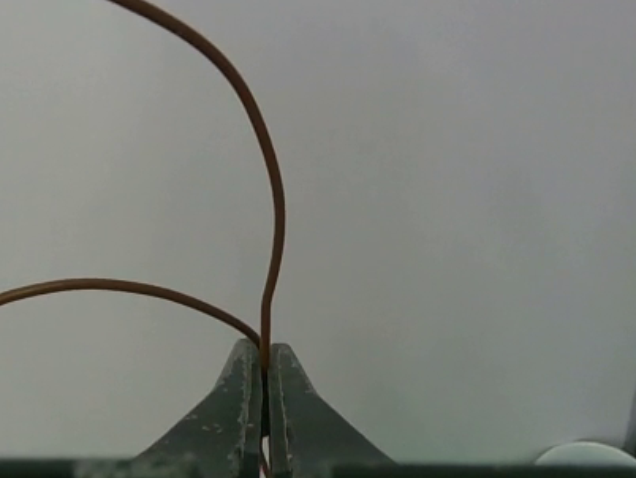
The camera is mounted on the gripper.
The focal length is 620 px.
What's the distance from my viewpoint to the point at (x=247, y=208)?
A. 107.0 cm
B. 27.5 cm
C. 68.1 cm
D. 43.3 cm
B.

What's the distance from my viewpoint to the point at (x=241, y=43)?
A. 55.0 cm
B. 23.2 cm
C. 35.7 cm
B.

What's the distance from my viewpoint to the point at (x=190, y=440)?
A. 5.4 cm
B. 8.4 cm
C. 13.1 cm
B.

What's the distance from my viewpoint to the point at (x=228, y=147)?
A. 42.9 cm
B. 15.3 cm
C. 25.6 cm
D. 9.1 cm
C.

